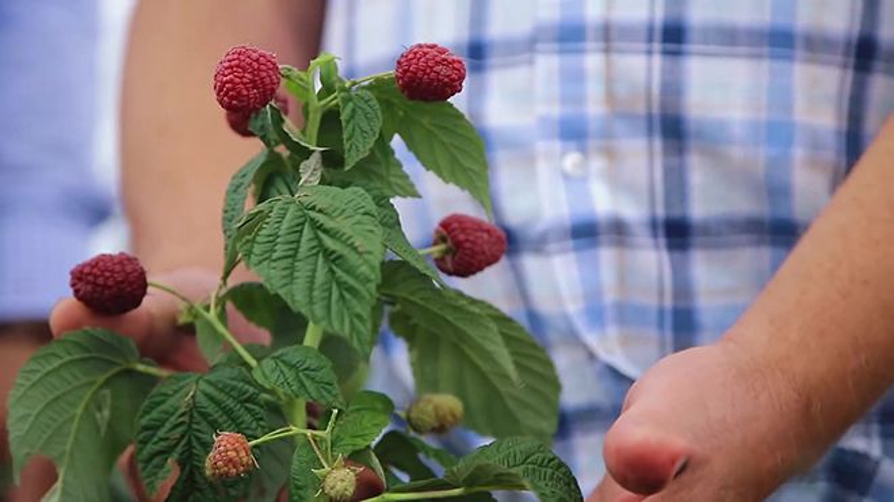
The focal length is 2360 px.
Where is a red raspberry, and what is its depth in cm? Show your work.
Location: (110, 283)
Opposite edges: (69, 283), (146, 284)
Size in pixels = √((146 − 69)² + (284 − 283)²) = 77 px
True size ≈ 2.3 cm
Depth = focal length × true size / size in pixels = 2360 × 2.3 / 77 = 70.5 cm
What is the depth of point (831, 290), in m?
0.711
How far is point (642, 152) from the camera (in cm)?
87.7
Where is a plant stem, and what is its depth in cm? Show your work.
Location: (211, 322)
Opposite edges: (149, 282), (256, 361)
Size in pixels = √((256 − 149)² + (361 − 282)²) = 133 px
True size ≈ 3.9 cm
Depth = focal length × true size / size in pixels = 2360 × 3.9 / 133 = 69.2 cm
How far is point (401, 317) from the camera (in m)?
0.711
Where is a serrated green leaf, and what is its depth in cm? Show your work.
Location: (473, 361)
Opposite edges: (384, 276), (554, 430)
Size in pixels = √((554 − 384)² + (430 − 276)²) = 229 px
True size ≈ 7.0 cm
Depth = focal length × true size / size in pixels = 2360 × 7.0 / 229 = 72.1 cm
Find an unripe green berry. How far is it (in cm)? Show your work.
Location: (435, 413)
Opposite edges: (407, 418), (462, 407)
Size in pixels = √((462 − 407)² + (418 − 407)²) = 56 px
True size ≈ 1.7 cm
Depth = focal length × true size / size in pixels = 2360 × 1.7 / 56 = 71.6 cm
